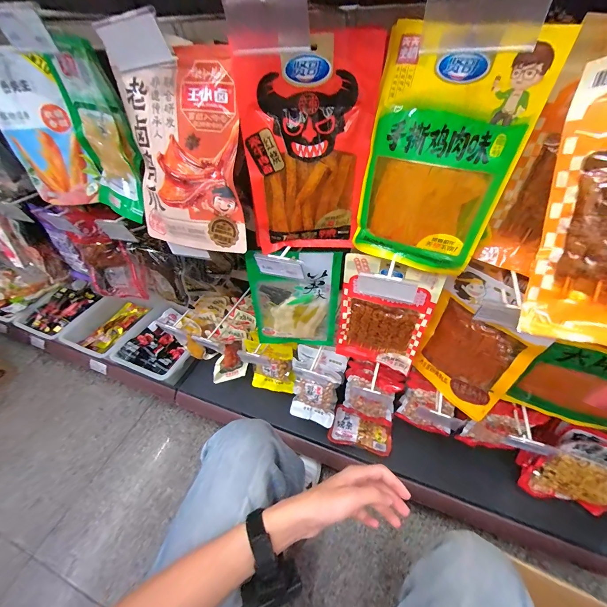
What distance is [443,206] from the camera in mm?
370

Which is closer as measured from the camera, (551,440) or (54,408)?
(551,440)

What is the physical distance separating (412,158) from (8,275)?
194.4cm

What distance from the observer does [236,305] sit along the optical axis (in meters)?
0.86

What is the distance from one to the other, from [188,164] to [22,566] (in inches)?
45.17

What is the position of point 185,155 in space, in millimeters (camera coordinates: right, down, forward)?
(-160, -202, 392)

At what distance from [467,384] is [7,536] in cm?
132.8

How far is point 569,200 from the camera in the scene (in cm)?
26.6

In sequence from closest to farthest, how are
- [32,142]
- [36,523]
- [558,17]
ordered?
[558,17], [32,142], [36,523]

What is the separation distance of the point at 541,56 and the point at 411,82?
0.12 meters

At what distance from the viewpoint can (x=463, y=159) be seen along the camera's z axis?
337mm

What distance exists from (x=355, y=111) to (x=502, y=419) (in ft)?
2.18

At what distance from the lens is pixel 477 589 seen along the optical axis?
14.23 inches

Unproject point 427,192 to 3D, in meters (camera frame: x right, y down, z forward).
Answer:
(0.158, -0.142, 0.368)

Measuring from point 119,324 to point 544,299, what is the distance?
1.33m

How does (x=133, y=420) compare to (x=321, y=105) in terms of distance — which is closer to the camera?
(x=321, y=105)

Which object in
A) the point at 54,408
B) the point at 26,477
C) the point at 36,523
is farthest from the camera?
the point at 54,408

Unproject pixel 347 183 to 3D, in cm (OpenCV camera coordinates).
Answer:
(6.5, -17.6, 42.6)

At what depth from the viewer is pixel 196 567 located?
32.8 cm

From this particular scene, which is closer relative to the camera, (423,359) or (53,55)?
(53,55)

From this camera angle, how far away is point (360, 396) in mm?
737

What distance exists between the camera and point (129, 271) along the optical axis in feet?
2.49

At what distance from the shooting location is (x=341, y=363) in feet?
2.41
